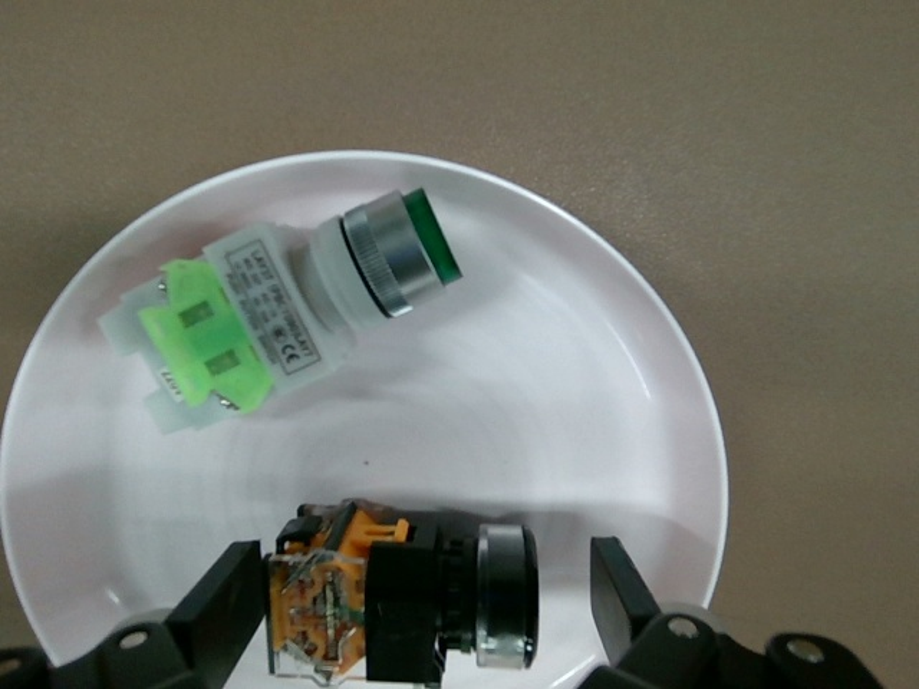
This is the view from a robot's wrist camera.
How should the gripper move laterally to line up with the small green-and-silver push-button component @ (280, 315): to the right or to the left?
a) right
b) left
b

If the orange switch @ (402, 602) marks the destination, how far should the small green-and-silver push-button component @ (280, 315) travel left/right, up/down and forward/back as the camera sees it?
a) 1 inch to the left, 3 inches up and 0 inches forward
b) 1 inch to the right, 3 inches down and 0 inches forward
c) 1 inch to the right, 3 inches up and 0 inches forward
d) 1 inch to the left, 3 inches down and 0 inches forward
b

